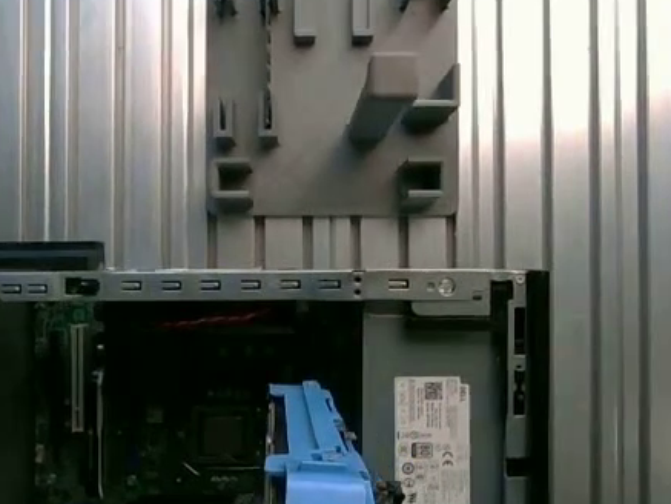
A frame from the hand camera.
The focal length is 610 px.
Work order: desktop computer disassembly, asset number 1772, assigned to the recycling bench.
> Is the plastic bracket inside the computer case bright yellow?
No, it is blue.
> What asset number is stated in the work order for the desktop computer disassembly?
The stated asset number is 1772.
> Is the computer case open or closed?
It is open.
> How far into the scene is the slatted desk at 647,134, counting from the camera? Reply in plain English.
53.1 centimetres, roughly.
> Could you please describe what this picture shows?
The picture shows a desktop computer case with its interior exposed, resting on a ridged metallic surface beside a grey plate with raised holders.
> What depth does the camera see the surface at 36,186 at? Reply in plain English.
Somewhere near 49.3 centimetres.
